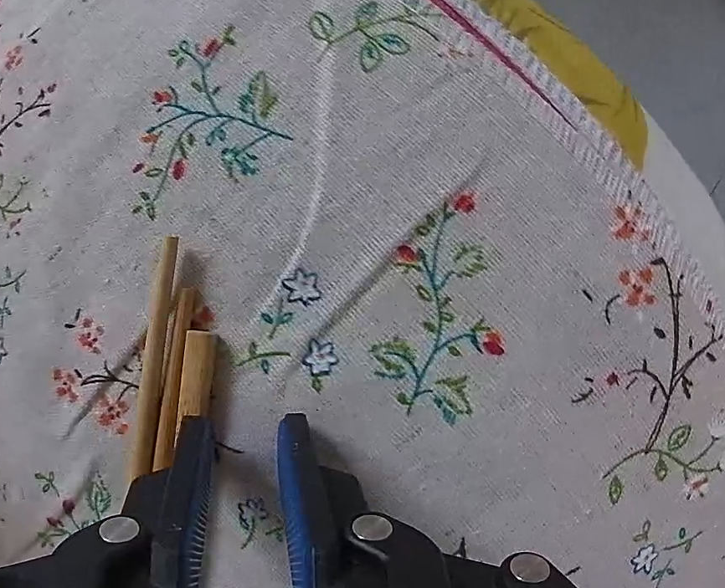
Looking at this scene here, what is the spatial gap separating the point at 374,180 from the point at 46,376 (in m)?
0.11

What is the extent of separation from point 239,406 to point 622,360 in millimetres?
97

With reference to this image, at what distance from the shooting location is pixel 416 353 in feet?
0.40

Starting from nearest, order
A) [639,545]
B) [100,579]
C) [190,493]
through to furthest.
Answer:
[100,579] → [190,493] → [639,545]

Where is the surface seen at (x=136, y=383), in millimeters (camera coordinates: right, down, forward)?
(-60, 24, 127)

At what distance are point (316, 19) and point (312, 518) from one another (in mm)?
119

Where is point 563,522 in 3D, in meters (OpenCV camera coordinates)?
(0.055, 0.057, 0.118)

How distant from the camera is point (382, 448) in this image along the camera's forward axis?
0.12 m

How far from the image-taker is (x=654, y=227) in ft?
0.38

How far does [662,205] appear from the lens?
11.6 centimetres

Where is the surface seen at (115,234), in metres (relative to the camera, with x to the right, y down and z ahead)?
(-0.067, -0.017, 0.128)

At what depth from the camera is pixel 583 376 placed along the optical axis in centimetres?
11.8

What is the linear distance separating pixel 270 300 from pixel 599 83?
0.347 feet

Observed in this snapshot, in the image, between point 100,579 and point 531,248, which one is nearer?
point 100,579

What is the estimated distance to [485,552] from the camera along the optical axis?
0.12 meters

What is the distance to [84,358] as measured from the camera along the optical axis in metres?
0.13

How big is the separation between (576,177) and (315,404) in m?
0.09

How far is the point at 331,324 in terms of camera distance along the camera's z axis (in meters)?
0.12

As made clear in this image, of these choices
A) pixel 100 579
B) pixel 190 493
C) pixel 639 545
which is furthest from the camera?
pixel 639 545

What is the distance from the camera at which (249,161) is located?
126mm

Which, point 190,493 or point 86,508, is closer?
point 190,493

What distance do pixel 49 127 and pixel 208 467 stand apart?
0.369ft

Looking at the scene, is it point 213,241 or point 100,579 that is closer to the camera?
point 100,579
